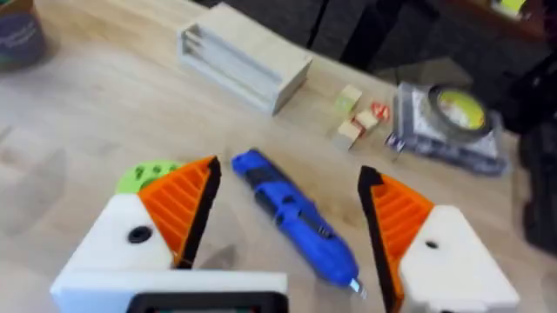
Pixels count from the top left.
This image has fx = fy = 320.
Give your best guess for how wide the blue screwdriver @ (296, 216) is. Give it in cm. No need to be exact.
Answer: roughly 5 cm
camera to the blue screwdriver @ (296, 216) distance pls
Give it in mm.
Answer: Roughly 368 mm.
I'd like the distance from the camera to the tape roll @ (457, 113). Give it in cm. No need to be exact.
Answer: The camera is 55 cm from the tape roll @ (457, 113).
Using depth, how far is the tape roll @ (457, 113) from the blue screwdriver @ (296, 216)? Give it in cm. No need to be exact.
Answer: About 36 cm, straight-line.
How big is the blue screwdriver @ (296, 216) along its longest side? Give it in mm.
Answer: I'd put the blue screwdriver @ (296, 216) at 212 mm.
